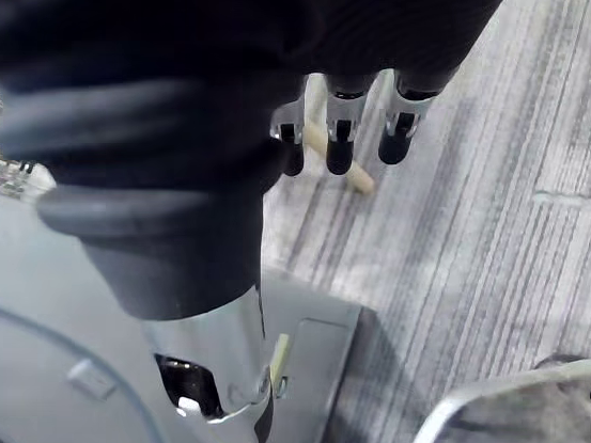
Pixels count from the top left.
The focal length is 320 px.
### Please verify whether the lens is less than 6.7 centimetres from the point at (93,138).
Yep

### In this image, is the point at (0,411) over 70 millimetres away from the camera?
Yep

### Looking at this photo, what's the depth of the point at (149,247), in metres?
0.050 metres

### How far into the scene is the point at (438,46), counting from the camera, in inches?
2.7 inches

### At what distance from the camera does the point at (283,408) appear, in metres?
0.327 metres

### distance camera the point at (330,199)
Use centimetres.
55.2 centimetres

